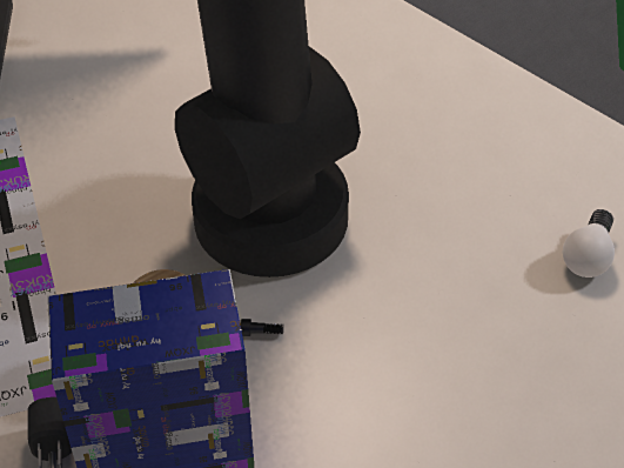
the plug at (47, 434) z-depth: 78 cm
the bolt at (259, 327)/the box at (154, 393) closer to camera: the box
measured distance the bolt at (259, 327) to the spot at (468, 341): 15 cm
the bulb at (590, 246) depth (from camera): 88 cm
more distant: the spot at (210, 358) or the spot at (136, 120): the spot at (136, 120)
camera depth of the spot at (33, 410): 79 cm
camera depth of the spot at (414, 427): 82 cm
